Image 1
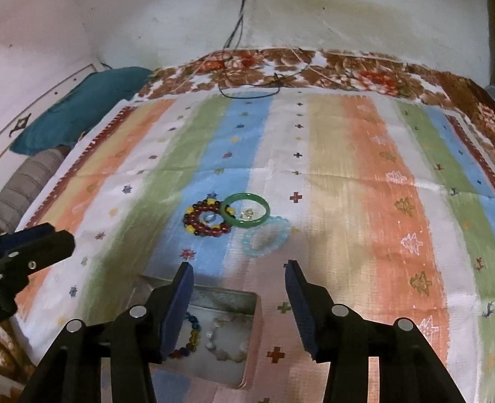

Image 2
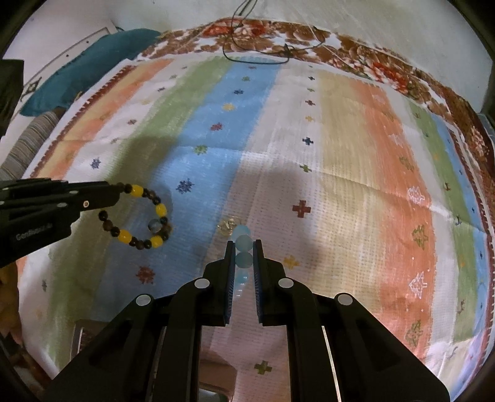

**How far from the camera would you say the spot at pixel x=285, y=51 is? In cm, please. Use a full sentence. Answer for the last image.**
As far as I can tell, the spot at pixel x=285, y=51 is 45.6 centimeters from the camera.

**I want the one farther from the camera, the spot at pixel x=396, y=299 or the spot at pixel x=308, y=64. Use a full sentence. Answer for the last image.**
As for the spot at pixel x=396, y=299 and the spot at pixel x=308, y=64, the farther away is the spot at pixel x=308, y=64.

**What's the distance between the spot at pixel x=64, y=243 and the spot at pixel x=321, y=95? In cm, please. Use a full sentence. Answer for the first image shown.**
The 3D distance between the spot at pixel x=64, y=243 and the spot at pixel x=321, y=95 comes to 69.9 centimeters.

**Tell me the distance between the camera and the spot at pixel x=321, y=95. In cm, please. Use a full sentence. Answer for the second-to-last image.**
The z-distance from the camera to the spot at pixel x=321, y=95 is 61.1 centimeters.

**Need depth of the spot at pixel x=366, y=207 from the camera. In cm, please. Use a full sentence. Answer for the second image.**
The spot at pixel x=366, y=207 is at a depth of 20.1 centimeters.

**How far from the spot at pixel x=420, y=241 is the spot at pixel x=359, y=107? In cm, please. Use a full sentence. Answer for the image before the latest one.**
The distance from the spot at pixel x=359, y=107 to the spot at pixel x=420, y=241 is 42.6 centimeters.

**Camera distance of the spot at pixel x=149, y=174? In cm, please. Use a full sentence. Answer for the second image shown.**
The camera is separated from the spot at pixel x=149, y=174 by 23.6 centimeters.

